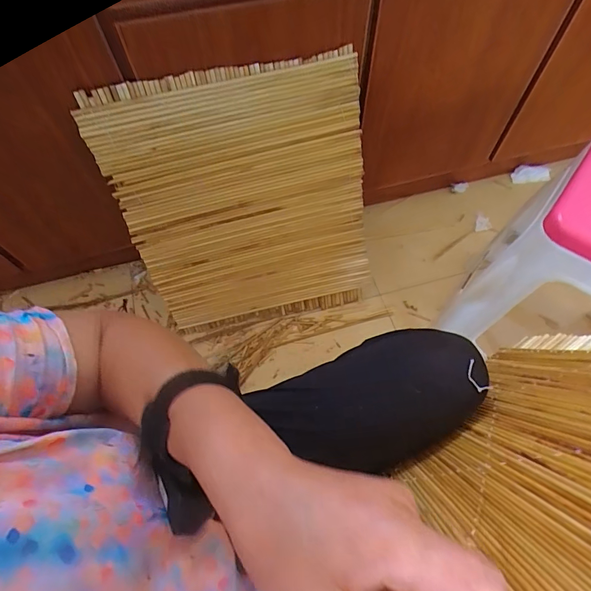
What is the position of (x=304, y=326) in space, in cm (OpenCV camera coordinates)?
(2.1, 7.0, 84.8)

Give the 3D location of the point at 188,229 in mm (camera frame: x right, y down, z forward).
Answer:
(-196, -121, 693)

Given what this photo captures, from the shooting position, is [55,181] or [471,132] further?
[471,132]

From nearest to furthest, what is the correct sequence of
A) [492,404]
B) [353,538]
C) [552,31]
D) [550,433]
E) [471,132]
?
[353,538] → [550,433] → [492,404] → [552,31] → [471,132]

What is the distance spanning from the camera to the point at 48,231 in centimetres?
76.5

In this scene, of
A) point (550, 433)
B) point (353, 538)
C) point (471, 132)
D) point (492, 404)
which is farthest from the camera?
point (471, 132)

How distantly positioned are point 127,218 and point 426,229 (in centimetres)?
67.5

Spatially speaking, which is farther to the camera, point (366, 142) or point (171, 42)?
point (366, 142)

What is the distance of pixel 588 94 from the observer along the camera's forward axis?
82.0 cm

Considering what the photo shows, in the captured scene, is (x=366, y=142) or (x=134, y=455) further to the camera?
(x=366, y=142)

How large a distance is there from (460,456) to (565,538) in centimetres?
15.2

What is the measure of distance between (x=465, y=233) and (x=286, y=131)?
1.815 feet

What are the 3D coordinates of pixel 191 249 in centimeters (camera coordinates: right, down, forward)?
(-19.7, -8.8, 72.2)

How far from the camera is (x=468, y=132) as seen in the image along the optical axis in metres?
0.810

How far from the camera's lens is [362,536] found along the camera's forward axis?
5.87 inches

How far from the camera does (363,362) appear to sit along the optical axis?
1.462ft

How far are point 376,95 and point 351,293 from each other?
0.391 m

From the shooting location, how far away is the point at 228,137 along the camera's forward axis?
2.007 ft

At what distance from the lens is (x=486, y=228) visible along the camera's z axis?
3.072ft

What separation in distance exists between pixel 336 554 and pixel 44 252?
86.5cm

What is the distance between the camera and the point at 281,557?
6.11 inches

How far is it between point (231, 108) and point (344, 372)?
42.6 cm

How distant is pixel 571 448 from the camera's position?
0.280 metres
